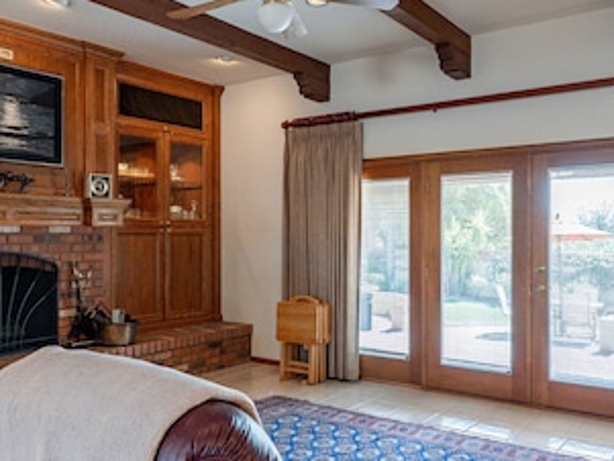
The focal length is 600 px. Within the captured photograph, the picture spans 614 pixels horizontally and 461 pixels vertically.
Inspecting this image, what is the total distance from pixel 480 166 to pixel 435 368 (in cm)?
172

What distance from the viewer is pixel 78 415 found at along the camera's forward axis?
118 centimetres

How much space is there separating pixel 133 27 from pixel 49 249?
1.90m

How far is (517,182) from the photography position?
4646mm

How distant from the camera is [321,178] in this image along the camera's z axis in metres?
5.58

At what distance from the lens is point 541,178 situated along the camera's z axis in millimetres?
4527

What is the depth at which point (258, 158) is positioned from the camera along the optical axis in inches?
242

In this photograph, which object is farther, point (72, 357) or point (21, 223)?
point (21, 223)

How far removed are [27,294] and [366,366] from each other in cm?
291

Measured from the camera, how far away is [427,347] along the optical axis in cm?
510

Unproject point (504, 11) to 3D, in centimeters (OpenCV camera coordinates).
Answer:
(144, -159, 433)

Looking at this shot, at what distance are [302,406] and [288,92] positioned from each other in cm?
302

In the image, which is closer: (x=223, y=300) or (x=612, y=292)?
(x=612, y=292)

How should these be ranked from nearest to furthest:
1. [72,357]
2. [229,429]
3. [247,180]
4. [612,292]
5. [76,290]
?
[229,429], [72,357], [612,292], [76,290], [247,180]

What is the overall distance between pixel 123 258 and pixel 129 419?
15.6ft

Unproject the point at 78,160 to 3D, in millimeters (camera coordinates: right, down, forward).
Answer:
(-1892, -585, 5090)

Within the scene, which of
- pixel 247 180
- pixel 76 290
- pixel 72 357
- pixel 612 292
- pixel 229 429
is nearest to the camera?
pixel 229 429

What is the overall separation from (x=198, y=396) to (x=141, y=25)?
4.10 m

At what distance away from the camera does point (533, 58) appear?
457 cm

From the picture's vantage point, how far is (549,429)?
4056mm

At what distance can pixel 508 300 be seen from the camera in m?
4.70

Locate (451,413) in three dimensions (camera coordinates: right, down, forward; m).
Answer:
(1.07, 1.35, 4.44)
